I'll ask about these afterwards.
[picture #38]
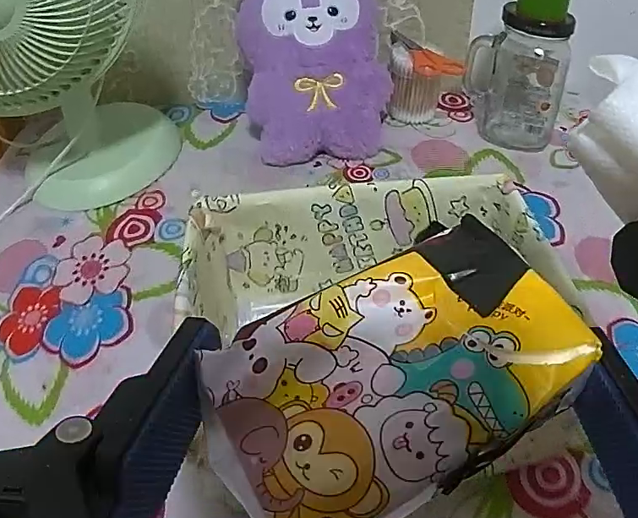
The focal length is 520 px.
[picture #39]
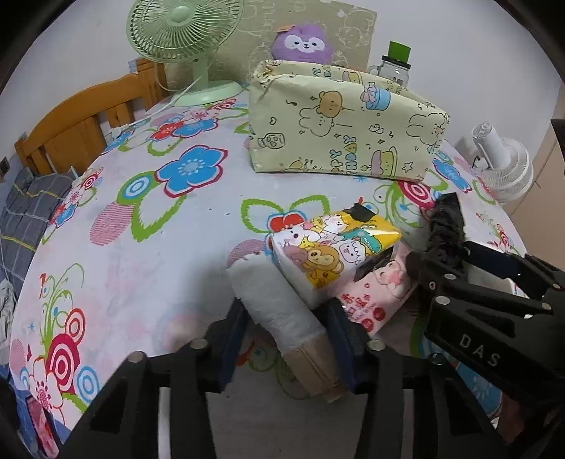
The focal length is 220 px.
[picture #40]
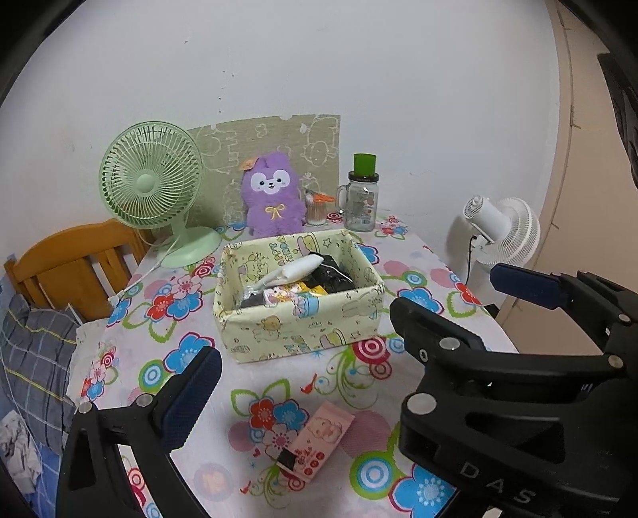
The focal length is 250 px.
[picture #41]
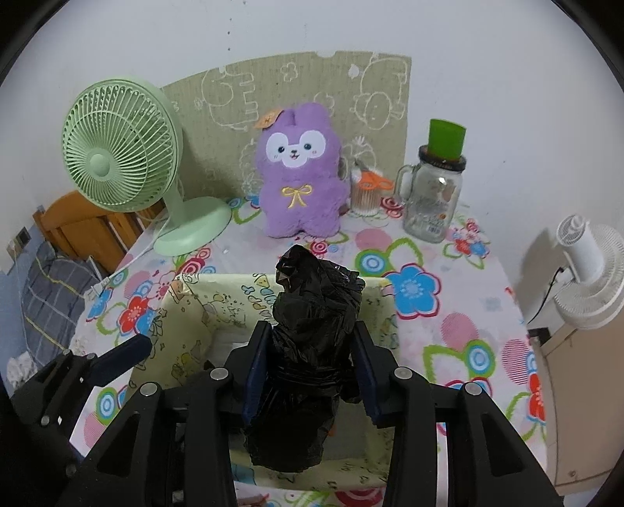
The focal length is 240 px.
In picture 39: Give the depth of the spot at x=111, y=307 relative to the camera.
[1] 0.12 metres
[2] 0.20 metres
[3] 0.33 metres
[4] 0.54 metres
1
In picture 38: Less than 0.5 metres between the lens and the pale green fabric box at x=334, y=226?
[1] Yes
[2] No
1
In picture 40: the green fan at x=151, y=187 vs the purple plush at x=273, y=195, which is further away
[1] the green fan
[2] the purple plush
2
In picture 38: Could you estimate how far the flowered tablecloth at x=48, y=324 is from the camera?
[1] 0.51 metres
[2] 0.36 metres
2
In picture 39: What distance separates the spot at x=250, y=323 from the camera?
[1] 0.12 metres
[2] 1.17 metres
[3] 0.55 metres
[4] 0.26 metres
1
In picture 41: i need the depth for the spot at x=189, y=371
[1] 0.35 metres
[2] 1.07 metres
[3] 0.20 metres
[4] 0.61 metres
3
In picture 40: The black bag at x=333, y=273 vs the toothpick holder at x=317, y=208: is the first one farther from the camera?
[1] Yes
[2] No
2
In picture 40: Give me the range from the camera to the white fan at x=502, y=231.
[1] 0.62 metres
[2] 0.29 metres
1
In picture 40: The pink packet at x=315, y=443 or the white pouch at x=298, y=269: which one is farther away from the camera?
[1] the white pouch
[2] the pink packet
1
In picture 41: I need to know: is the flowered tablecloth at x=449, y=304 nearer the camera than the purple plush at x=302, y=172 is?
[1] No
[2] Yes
2
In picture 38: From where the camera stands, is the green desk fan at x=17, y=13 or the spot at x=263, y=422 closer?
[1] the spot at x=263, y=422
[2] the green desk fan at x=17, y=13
1
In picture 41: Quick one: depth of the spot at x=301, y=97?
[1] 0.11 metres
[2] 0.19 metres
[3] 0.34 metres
3
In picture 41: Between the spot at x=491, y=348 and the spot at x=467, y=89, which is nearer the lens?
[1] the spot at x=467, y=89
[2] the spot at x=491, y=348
2
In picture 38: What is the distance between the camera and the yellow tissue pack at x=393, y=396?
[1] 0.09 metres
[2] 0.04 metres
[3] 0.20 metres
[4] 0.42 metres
1
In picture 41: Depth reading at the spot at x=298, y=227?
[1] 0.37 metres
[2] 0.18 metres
1
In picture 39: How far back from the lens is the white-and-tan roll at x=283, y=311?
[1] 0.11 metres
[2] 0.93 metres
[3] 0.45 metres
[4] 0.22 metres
1
